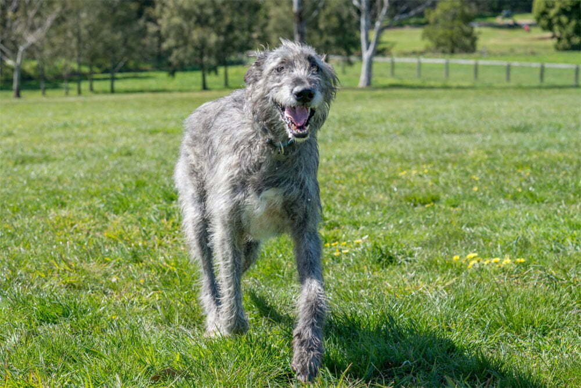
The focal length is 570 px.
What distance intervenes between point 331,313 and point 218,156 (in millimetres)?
1439

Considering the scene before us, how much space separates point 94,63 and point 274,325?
150 ft

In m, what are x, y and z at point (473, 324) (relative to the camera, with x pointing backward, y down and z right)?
(-4.04, 0.93, 1.31)

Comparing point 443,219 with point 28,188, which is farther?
point 28,188

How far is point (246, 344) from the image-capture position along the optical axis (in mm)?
3633

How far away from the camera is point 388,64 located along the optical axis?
200ft

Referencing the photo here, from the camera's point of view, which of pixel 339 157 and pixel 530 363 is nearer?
pixel 530 363

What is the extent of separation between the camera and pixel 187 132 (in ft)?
17.0

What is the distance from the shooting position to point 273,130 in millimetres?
3861

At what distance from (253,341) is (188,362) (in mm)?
461

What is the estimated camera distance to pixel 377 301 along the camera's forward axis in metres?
4.35

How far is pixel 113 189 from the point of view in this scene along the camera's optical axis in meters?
8.01

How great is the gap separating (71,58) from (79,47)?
106 cm

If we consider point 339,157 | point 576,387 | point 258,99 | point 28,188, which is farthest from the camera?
point 339,157

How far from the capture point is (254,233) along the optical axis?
4148 mm

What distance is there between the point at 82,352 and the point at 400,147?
9087mm

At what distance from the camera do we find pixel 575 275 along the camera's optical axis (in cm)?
480

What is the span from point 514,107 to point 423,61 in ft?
132

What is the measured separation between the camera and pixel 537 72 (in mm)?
50281

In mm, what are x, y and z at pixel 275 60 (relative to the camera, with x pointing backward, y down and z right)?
(-3982, -940, -104)

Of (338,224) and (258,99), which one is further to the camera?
(338,224)

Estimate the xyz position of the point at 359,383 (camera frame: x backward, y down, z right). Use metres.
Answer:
(-3.32, 1.11, 0.41)

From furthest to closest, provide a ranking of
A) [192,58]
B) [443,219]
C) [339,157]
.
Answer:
[192,58]
[339,157]
[443,219]
